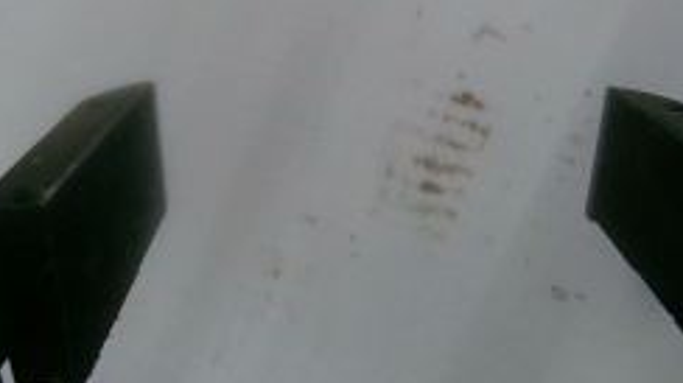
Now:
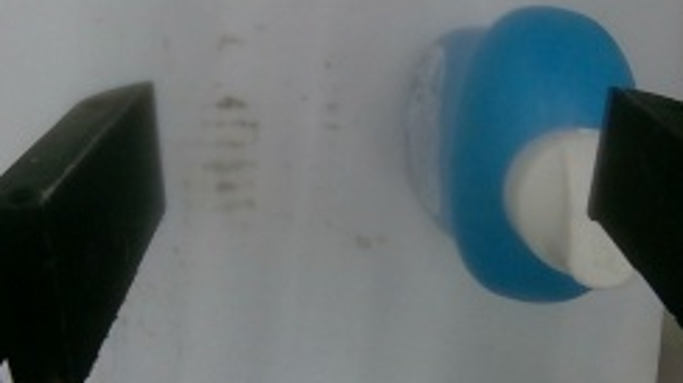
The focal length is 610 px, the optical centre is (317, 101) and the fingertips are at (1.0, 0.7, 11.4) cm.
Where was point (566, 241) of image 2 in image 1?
out of view
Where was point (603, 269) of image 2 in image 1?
out of view
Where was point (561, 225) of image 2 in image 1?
out of view
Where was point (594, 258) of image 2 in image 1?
out of view
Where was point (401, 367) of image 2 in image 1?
out of view
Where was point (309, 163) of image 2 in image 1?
[530, 191]
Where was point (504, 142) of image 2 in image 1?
out of view
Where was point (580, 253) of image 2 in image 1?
out of view
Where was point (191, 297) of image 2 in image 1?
[352, 294]
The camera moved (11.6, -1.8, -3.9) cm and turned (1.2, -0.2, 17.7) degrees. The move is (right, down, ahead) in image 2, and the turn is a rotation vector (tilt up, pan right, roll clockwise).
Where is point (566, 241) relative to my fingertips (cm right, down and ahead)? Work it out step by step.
Same point in image 1: out of view, so can't triangulate
Depth ~ 12.1 cm
Right of the camera = (x - centre x) * depth / focal length = (566 - 317) * 12.1 / 610 = 4.9 cm
Down from the camera = (y - centre y) * depth / focal length = (241 - 101) * 12.1 / 610 = 2.8 cm
Offset = (right, down, depth) - fingertips = (4.9, 2.8, 12.1) - (1.0, 0.7, 11.4) = (3.9, 2.1, 0.7) cm
Between the fingers? no
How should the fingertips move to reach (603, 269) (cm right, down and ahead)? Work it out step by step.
Same point in image 1: out of view, so can't triangulate
Depth ~ 11.0 cm
Right of the camera = (x - centre x) * depth / focal length = (603 - 317) * 11.0 / 610 = 5.2 cm
Down from the camera = (y - centre y) * depth / focal length = (269 - 101) * 11.0 / 610 = 3.0 cm
Offset = (right, down, depth) - fingertips = (5.2, 3.0, 11.0) - (1.0, 0.7, 11.4) = (4.2, 2.3, -0.4) cm
Between the fingers? no
